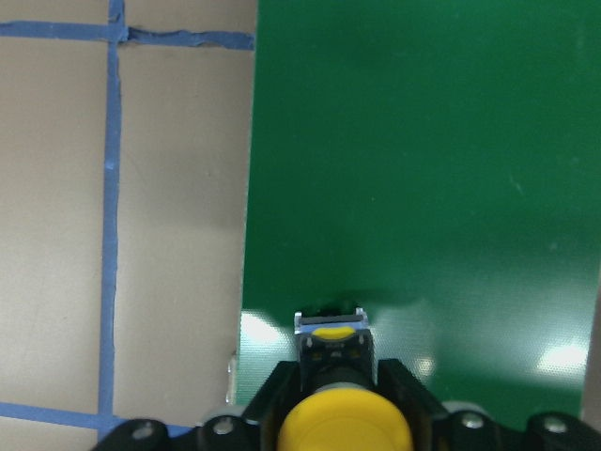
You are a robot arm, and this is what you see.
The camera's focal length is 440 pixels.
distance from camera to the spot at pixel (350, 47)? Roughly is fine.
Roughly 7 inches.
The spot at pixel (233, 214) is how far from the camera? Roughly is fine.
Roughly 10 inches.
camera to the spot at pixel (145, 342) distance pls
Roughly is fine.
Roughly 11 inches.
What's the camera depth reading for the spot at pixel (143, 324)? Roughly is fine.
Roughly 11 inches.
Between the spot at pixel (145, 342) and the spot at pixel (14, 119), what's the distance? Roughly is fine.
Roughly 6 inches.
